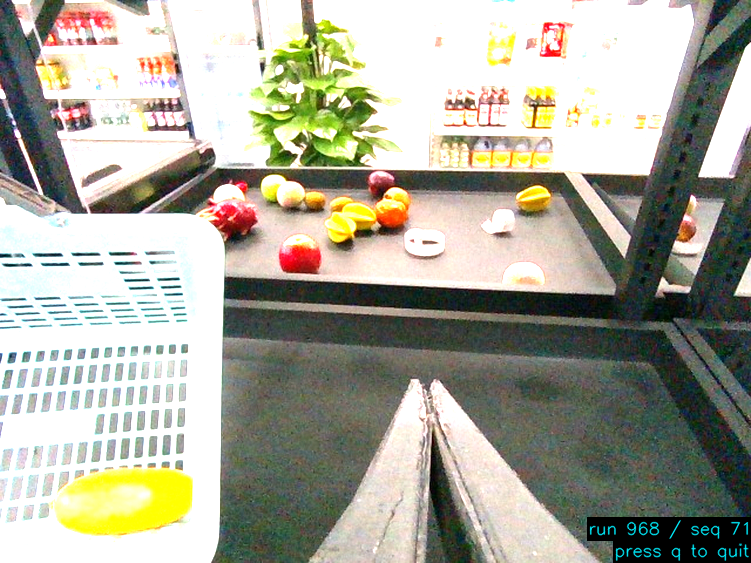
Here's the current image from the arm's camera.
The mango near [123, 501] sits 16 inches from the gripper's fingertips.
